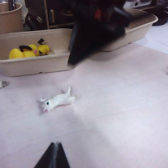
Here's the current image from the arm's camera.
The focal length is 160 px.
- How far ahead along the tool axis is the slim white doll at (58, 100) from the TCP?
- 150 millimeters
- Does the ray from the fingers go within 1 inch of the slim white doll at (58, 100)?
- no
